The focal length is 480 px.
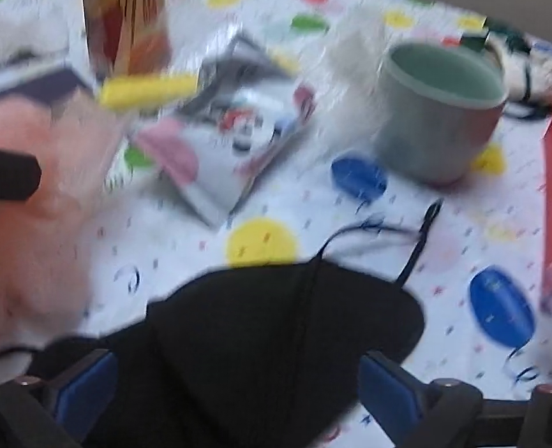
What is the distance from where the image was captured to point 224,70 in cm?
29.8

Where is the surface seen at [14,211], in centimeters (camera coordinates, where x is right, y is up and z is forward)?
(-11.2, 0.6, 18.2)

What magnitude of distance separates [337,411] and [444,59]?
0.24 meters

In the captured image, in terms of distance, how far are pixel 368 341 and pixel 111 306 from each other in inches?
4.91

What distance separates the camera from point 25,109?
0.19m

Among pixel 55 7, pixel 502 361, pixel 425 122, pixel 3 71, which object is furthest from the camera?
pixel 55 7

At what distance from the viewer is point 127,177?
0.937ft

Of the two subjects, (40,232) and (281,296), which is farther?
(281,296)

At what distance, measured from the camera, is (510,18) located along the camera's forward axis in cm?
107.9

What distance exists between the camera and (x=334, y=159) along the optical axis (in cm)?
30.8

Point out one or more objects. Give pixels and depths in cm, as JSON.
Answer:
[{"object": "black face mask", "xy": [250, 360], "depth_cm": 19.4}]

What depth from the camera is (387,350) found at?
212 mm

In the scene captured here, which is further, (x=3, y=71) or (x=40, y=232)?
(x=3, y=71)

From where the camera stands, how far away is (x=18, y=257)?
0.19m

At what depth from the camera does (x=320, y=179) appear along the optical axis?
0.970 feet

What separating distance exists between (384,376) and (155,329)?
0.372 ft

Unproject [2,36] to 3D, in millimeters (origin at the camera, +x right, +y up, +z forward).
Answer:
(-281, 202, 410)

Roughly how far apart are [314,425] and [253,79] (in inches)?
8.62
